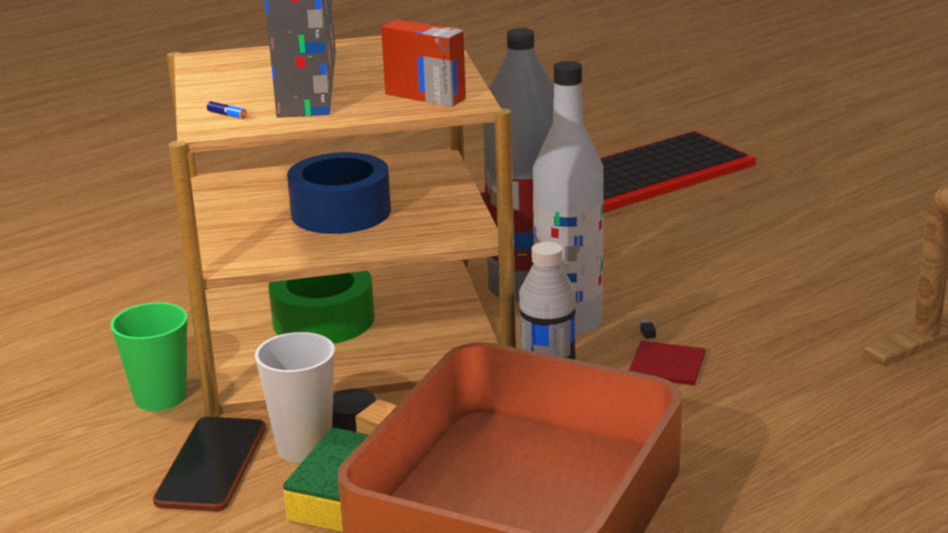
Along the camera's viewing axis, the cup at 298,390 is 1.37 m out.
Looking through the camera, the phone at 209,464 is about 1.40 m away.
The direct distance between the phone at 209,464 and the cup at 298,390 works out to 0.12 m.
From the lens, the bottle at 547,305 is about 1.45 m away.
